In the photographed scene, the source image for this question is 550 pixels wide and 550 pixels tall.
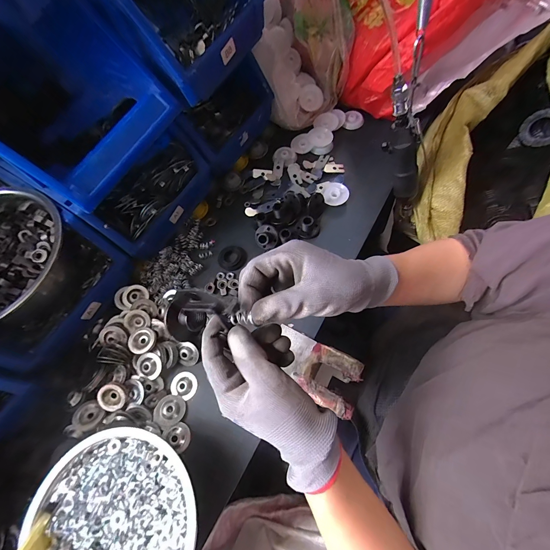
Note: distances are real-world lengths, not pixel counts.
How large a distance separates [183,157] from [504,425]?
1.675 ft

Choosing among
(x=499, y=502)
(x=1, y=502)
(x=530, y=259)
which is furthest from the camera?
(x=1, y=502)

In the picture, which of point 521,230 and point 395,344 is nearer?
point 521,230

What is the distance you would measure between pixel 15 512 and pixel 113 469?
139 millimetres

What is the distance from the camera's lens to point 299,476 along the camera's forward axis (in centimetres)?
22.1

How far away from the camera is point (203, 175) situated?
0.487 m

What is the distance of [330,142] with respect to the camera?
1.787ft

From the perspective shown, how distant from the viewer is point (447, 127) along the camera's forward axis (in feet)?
1.739

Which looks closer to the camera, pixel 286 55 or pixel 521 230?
pixel 521 230

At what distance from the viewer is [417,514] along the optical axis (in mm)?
267

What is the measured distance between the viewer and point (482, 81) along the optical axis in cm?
53.4

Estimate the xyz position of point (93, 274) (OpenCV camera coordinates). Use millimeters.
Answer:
(-290, -1, 439)

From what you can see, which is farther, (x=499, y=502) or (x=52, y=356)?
(x=52, y=356)

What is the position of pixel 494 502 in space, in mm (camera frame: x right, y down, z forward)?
(157, 163, 196)

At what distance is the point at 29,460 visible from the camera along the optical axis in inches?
14.31

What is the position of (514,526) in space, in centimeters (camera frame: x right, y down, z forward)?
(15.6, 16.3, 17.8)

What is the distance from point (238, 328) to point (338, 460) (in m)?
0.138

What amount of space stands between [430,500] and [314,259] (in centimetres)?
24.0

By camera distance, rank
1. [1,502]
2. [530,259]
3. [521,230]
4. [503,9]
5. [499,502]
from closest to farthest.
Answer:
[499,502]
[530,259]
[521,230]
[1,502]
[503,9]

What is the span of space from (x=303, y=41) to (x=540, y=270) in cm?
55.6

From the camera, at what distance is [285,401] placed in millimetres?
213

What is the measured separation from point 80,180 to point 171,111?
154 millimetres

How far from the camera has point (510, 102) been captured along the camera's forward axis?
0.530m
